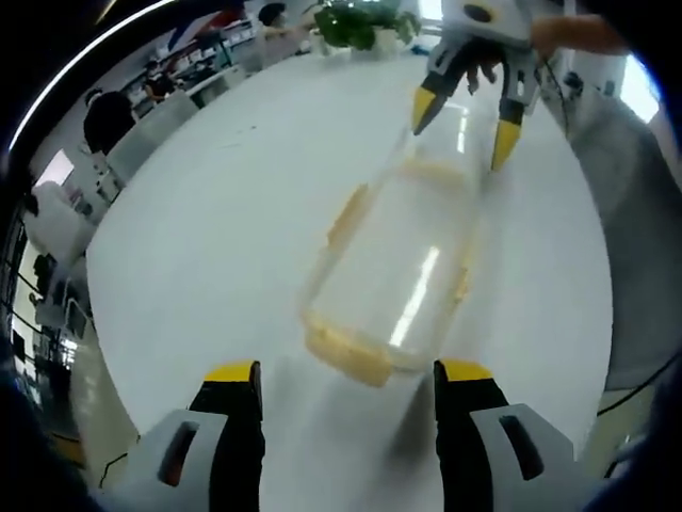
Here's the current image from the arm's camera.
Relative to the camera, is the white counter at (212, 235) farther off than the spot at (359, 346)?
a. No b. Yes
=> b
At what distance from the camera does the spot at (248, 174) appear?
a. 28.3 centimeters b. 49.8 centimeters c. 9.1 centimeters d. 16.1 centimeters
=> a
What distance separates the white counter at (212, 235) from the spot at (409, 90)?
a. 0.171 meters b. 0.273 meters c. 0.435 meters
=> c
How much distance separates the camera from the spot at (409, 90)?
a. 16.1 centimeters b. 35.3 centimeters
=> b
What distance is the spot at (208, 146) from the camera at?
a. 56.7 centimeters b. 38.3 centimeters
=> b
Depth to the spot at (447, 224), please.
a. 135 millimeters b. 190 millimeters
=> b
